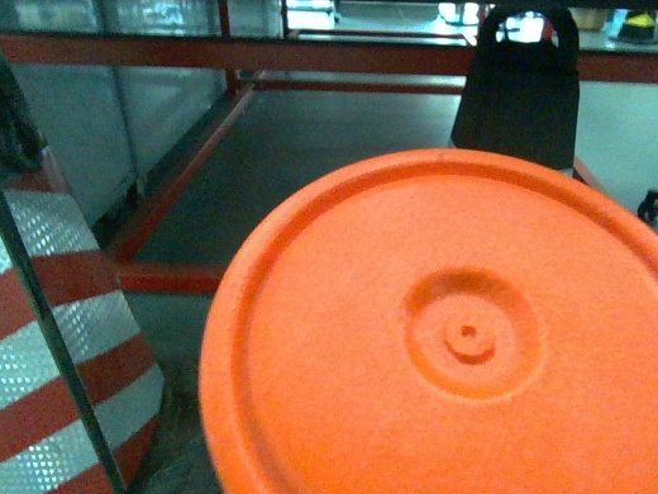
What's the camera depth reading for the surface at (87, 414)?
598 mm

Could you estimate how far the surface at (181, 399) is from the camera?
826 mm

What depth does the camera see the surface at (277, 466) at?
100 mm

Is the surface at (14, 193) less than 200 mm from the camera? (yes/no)
no

Which one is closer to the lens, the surface at (90, 318) or the surface at (19, 284), in this image?
the surface at (19, 284)

Estimate how far from the lens the surface at (82, 223) is.
615 mm

